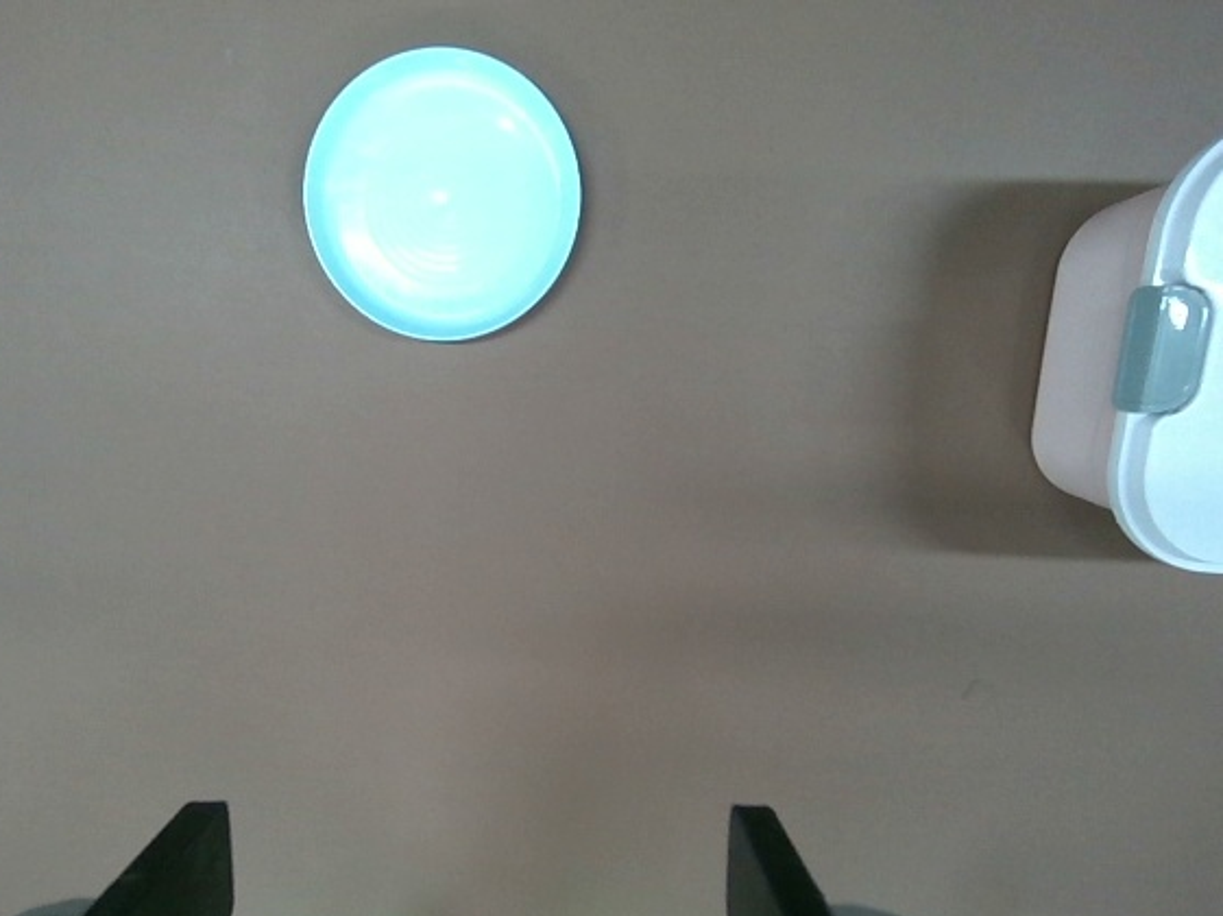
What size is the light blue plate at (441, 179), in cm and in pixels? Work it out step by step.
Real size ≈ 18.5 cm
Edge pixels: (442, 49), (442, 339)
Apparent size = 339 − 49 = 290 px
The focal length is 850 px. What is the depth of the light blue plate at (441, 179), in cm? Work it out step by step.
Distance = focal length × real size / apparent size = 850 × 18.5 / 290 = 54.2 cm
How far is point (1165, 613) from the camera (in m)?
0.625
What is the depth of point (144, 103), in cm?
57.1
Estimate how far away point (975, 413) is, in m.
0.598
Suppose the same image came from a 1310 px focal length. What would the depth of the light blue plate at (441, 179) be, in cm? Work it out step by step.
Distance = focal length × real size / apparent size = 1310 × 18.5 / 290 = 83.6 cm
